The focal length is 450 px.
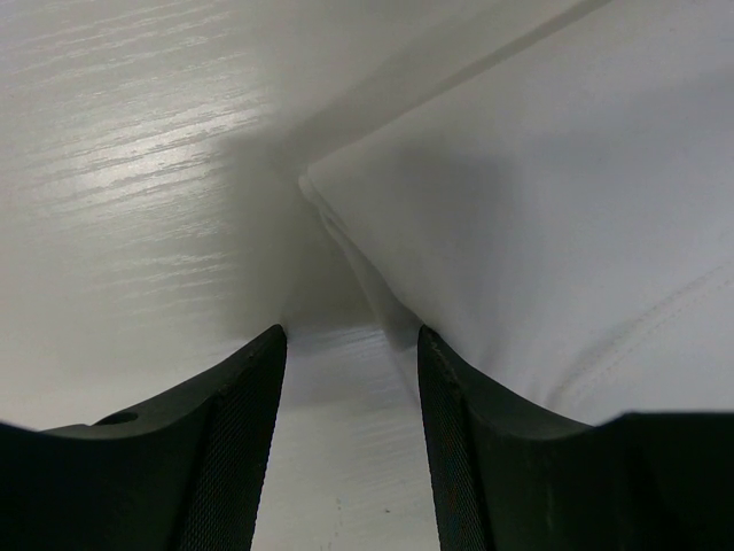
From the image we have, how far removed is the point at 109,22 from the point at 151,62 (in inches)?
0.49

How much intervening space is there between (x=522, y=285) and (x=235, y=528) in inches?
4.47

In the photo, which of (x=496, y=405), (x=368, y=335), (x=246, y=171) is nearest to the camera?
(x=496, y=405)

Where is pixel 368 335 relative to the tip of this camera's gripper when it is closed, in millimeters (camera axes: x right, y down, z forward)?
(7, 3, 7)

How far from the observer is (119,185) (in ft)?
0.419

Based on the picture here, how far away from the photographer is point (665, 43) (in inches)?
5.07

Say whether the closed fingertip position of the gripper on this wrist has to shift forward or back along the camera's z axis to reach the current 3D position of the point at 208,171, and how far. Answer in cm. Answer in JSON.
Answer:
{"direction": "back", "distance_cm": 2.0}

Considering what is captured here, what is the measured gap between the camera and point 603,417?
184 millimetres

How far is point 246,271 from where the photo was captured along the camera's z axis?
0.142 metres

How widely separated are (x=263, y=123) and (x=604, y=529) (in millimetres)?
120

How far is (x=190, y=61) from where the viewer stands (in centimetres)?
11.7

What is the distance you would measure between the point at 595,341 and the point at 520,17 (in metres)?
0.114

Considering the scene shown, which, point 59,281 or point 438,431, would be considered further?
point 59,281

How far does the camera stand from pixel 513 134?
0.135 metres

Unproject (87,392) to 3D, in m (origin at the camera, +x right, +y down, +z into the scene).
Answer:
(-0.096, 0.038, 0.153)

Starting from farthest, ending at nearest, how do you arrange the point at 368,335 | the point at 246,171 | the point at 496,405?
the point at 368,335 > the point at 246,171 > the point at 496,405

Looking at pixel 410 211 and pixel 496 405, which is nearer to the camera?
pixel 496 405

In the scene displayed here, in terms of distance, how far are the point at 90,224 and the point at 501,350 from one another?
0.463ft

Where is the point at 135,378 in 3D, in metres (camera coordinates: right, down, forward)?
(-0.079, 0.034, 0.153)

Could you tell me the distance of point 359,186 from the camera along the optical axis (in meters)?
0.136

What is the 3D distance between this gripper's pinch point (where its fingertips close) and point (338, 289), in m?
0.014

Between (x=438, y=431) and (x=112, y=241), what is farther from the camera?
(x=112, y=241)

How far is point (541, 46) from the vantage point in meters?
0.126

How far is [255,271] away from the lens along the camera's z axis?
14.3cm

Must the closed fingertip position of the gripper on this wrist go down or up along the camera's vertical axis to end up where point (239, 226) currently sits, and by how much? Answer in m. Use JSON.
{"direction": "up", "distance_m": 0.033}

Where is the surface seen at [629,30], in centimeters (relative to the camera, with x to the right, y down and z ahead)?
(7.4, -7.1, 12.6)

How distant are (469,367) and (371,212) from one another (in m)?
0.059
